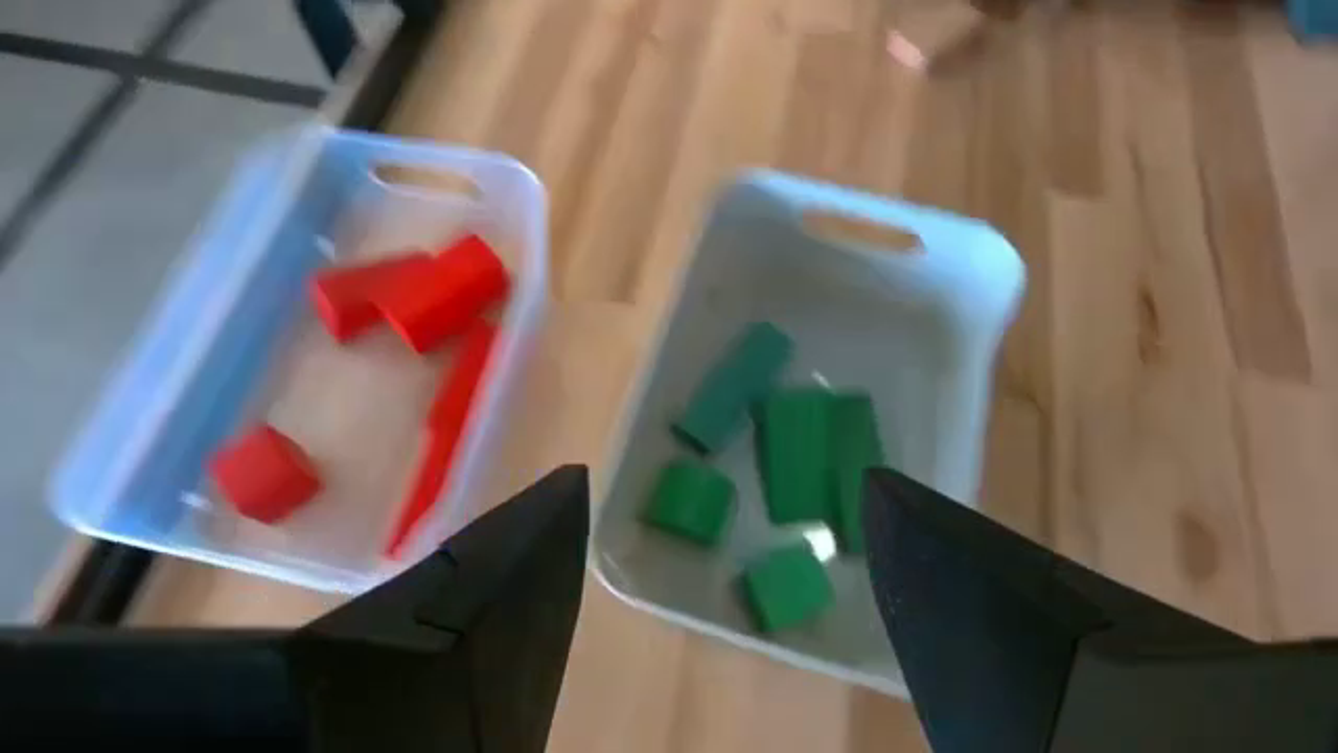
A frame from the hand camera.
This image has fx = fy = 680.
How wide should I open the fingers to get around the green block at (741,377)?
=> 25 millimetres
